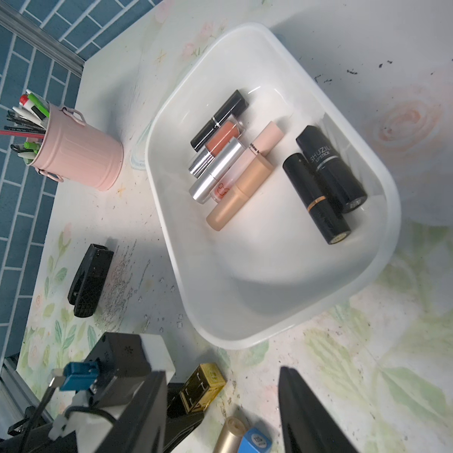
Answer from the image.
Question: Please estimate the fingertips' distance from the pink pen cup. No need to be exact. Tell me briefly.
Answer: About 399 millimetres from the pink pen cup.

